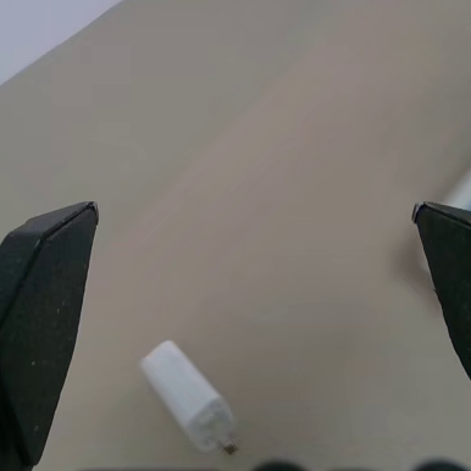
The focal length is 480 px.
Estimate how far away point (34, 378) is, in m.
0.07
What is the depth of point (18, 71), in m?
0.67
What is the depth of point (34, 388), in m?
0.07
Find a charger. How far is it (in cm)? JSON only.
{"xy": [184, 395], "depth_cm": 22.7}
